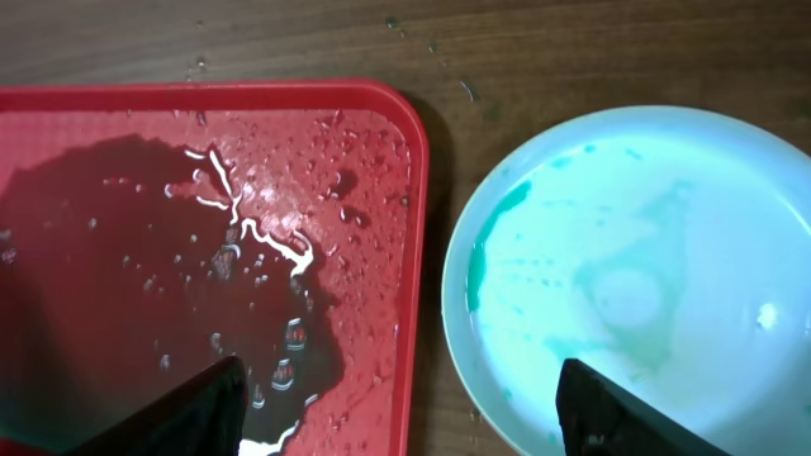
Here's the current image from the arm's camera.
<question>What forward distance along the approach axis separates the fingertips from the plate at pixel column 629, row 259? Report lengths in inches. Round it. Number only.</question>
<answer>5</answer>
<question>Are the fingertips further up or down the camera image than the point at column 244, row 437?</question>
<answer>up</answer>
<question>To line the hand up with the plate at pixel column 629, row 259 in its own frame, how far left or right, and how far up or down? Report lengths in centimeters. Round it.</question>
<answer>12 right, 3 down</answer>
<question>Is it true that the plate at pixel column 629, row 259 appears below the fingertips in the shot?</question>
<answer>no</answer>
